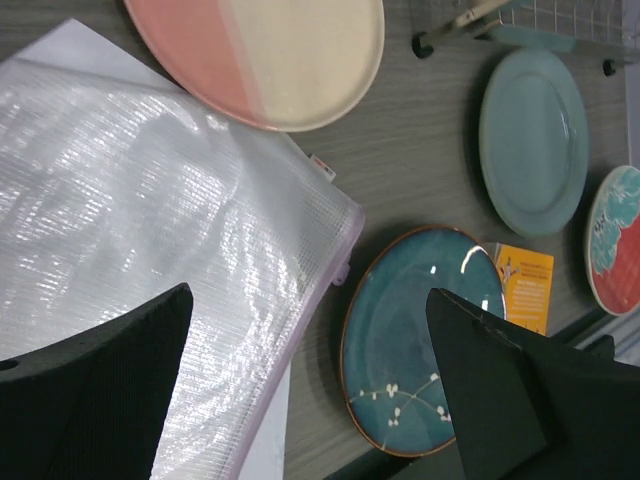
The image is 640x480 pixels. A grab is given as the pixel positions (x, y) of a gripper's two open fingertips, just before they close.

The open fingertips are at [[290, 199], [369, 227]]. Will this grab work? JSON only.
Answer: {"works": true}

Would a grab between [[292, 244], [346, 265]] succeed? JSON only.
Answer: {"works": true}

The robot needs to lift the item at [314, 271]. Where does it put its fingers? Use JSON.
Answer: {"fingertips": [[289, 250], [371, 212]]}

